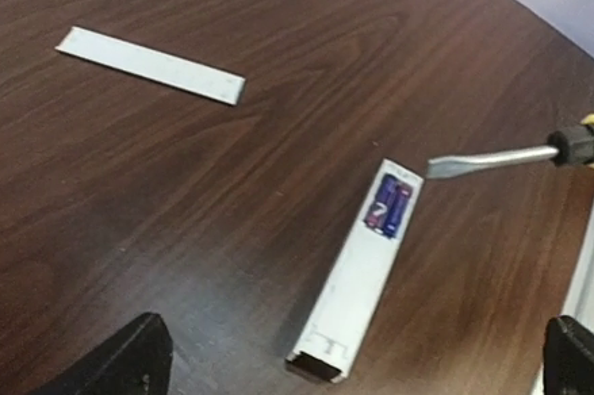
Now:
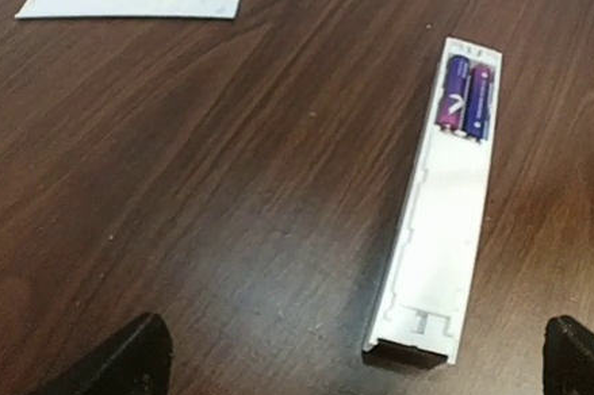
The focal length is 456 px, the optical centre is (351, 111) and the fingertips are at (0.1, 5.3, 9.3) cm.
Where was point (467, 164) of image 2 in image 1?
[379, 253]
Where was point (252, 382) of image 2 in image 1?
[208, 367]
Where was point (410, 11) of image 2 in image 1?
[364, 128]
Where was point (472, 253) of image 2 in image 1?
[370, 312]
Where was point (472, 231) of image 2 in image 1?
[373, 298]
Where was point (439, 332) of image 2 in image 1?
[339, 355]
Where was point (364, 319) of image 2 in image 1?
[290, 341]
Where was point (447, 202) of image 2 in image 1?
[360, 275]
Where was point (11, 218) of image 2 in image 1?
[42, 217]
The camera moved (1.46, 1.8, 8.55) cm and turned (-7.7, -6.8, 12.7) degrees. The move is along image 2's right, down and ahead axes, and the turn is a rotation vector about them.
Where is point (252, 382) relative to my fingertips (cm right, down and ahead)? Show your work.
In image 1: (208, 367)
Lens distortion: too large to triangulate
Depth ≈ 13.9 cm
Right of the camera ≈ -3.5 cm
Down from the camera ≈ 9.6 cm
From the fingertips = (right, down, depth) - fingertips = (-3.5, 9.6, 13.9) - (0.1, 5.3, 9.3) = (-3.6, 4.3, 4.6) cm
Between the fingers? no
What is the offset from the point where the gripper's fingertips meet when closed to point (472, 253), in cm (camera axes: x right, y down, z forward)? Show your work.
In image 1: (370, 312)
Lens distortion: too large to triangulate
Depth ≈ 15.4 cm
Right of the camera ≈ 4.3 cm
Down from the camera ≈ 5.1 cm
From the fingertips = (right, down, depth) - fingertips = (4.3, 5.1, 15.4) - (0.1, 5.3, 9.3) = (4.2, -0.2, 6.1) cm
Between the fingers? no
